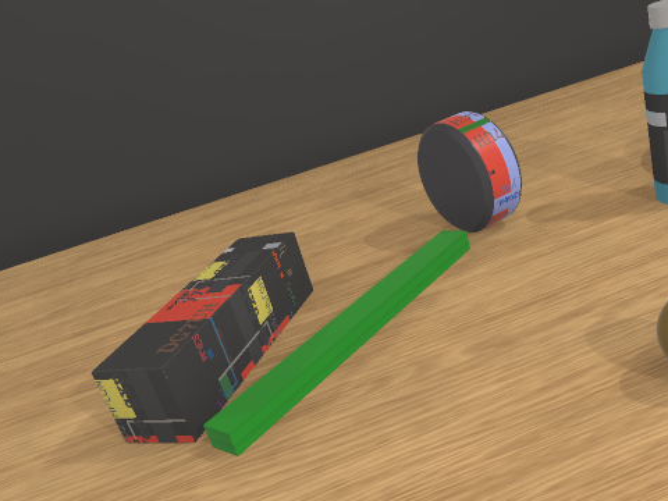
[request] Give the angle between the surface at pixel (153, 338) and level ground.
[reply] 0 deg
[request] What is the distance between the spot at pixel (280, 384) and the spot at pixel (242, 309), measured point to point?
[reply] 7 centimetres
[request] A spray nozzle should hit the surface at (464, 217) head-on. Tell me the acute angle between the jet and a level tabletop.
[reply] 0 deg
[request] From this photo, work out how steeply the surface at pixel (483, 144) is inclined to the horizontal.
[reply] 51 deg
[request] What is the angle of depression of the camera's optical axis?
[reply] 21 deg
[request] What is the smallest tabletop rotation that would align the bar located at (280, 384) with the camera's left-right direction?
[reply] 49 deg
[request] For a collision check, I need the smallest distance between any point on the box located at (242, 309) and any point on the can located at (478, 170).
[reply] 12 centimetres
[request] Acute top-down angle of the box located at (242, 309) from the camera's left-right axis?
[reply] 68 deg
